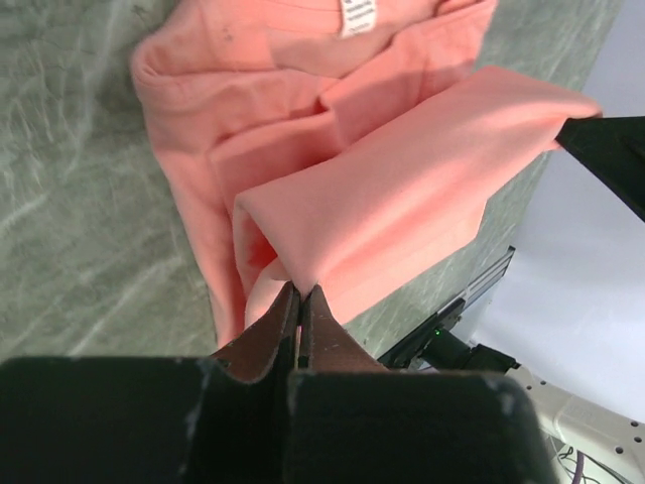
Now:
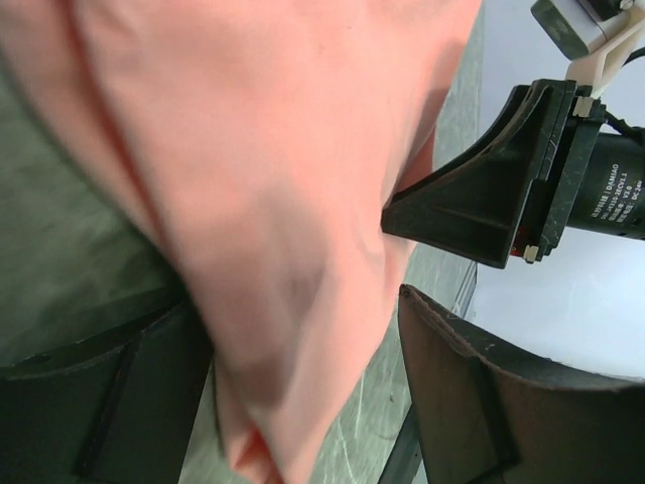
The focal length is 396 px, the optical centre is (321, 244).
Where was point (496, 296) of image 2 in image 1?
[515, 294]
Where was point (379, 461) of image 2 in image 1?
hidden
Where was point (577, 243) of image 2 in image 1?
[610, 278]
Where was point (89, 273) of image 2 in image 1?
[169, 226]
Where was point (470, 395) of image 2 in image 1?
on the gripper
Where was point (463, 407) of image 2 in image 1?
on the gripper
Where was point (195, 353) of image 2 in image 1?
on the gripper
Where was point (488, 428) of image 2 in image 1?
on the gripper
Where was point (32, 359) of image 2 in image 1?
on the gripper
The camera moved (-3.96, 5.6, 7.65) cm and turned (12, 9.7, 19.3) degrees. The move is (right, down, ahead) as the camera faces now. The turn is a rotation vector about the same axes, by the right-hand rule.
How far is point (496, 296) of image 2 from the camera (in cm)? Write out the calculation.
Match in image 1: (515, 294)
Lens distortion: small
With the camera's turn undone = (515, 294) rotated by (-12, -9.7, -19.3) degrees = (462, 319)
Disparity in x = 462 - 496 = -34 px
Pixels from centre = 462 - 321 = 141 px
Depth = (focal length * move right - pixels from centre * move ahead) / disparity = (396 * (-3.96) - 141 * 7.65) / (-34) = (-1568.16 - 1078.65) / (-34) = -2646.81 / (-34) = 77.8 cm
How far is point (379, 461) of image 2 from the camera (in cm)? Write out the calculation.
Match in image 1: hidden, so can't triangulate
Depth by eye ~ 37.7 cm
